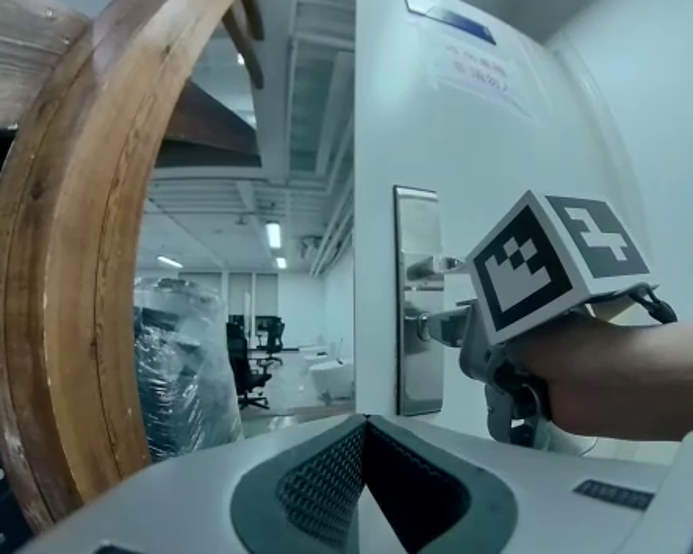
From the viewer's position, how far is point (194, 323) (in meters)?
0.67

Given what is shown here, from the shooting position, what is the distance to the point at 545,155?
40.4 cm

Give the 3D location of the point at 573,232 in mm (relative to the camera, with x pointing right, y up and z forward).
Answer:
(104, 24, 83)

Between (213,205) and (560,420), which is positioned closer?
(560,420)

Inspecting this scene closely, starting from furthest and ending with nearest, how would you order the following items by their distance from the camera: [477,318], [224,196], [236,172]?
[224,196] > [236,172] > [477,318]

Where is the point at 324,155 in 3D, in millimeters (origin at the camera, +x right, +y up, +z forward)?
(-213, 1144, 2133)

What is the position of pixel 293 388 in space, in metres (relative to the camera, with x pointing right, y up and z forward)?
(-0.750, -1.524, 3.002)

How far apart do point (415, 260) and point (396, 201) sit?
0.09 metres

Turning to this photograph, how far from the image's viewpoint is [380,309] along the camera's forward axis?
11.49 inches

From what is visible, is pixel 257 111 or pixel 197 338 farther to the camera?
pixel 257 111

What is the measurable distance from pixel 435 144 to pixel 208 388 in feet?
2.96

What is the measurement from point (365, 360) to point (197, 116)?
0.92 m

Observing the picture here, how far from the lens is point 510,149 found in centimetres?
38.0

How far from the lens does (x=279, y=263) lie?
366.1cm

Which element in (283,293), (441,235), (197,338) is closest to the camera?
(441,235)

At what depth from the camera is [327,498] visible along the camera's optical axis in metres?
0.07

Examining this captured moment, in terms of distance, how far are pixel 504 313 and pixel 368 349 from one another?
195 millimetres

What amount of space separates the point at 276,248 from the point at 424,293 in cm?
343.1

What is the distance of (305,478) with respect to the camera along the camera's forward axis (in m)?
0.06

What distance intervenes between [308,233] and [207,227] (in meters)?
1.55

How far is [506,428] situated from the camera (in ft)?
0.40

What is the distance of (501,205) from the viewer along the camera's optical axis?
13.84 inches

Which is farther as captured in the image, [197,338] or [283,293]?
[283,293]
